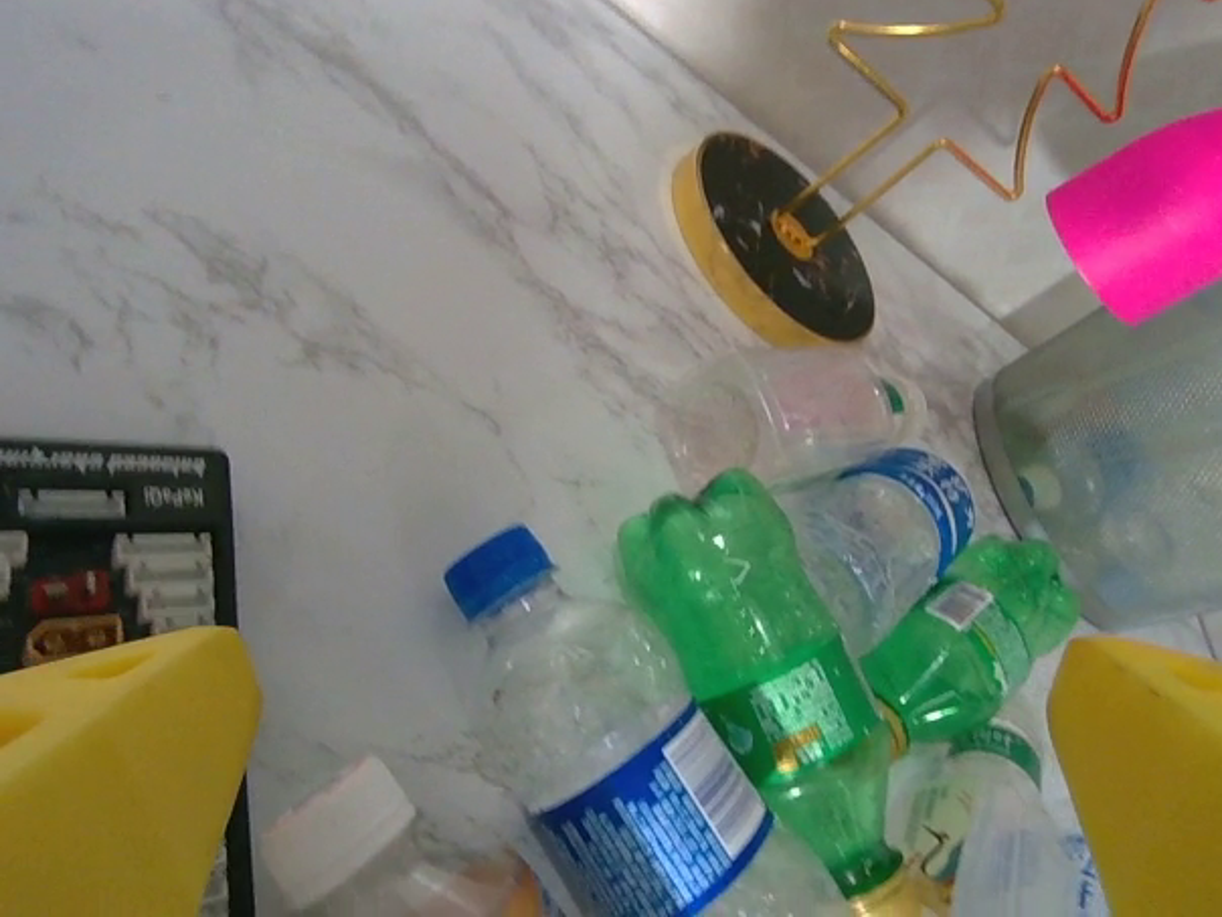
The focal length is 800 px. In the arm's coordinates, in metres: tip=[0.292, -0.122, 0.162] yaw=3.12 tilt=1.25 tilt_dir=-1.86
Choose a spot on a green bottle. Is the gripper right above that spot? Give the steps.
Green bottle: pixel (769, 695)
Spot straight below the gripper: (312, 812)
Error right in the image ~ 0.129 m
Error up in the image ~ 0.051 m
Image right, in the arm's axes = (cos(yaw), sin(yaw)) = (cos(3.12), sin(3.12)) = (-1.000, 0.022)
Image up, in the arm's axes = (-sin(yaw), cos(yaw)) = (-0.022, -1.000)
Move = error right * image right + error up * image up = 0.129 * (-1.000, 0.022) + 0.051 * (-0.022, -1.000) = (-0.130, -0.048) m
New position = tip + move = (0.292, -0.122) + (-0.130, -0.048) = (0.162, -0.170) m
Distance to move = sqrt((-0.130)**2 + (-0.048)**2) = 0.139 m
Lined up (within 0.02 m)? 0.139 >= 0.02, so no
